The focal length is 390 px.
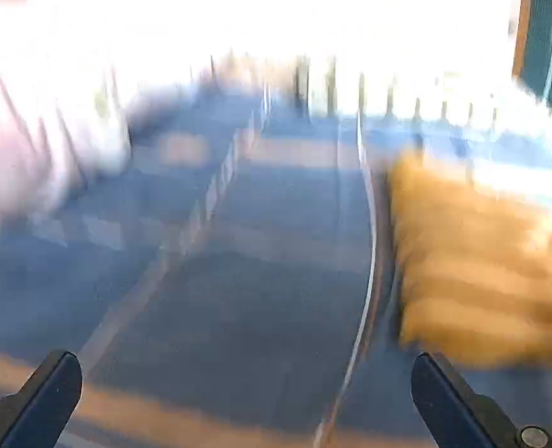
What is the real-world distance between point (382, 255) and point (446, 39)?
78.85 inches

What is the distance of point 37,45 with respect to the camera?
0.358 metres

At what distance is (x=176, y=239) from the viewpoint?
36.7cm

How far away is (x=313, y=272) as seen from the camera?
0.341 meters

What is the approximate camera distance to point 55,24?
1.301 feet

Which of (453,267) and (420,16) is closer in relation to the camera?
(453,267)

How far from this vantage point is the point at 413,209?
340 millimetres

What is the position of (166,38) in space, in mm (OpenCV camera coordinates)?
(-183, -323, 604)

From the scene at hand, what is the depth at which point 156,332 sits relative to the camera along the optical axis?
0.274m

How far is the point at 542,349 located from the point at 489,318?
0.061 metres

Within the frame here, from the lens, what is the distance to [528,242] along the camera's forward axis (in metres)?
0.291

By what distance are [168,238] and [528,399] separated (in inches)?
13.54

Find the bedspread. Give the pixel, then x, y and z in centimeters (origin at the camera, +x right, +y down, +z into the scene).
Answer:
(224,321), at (-3.8, 7.4, 28.8)

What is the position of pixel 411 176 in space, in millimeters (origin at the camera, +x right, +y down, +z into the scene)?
(143, -51, 393)

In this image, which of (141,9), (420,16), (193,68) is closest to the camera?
(141,9)

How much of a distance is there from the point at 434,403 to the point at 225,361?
18.8 centimetres

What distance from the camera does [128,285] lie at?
31.2 centimetres

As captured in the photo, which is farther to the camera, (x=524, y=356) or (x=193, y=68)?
(x=193, y=68)
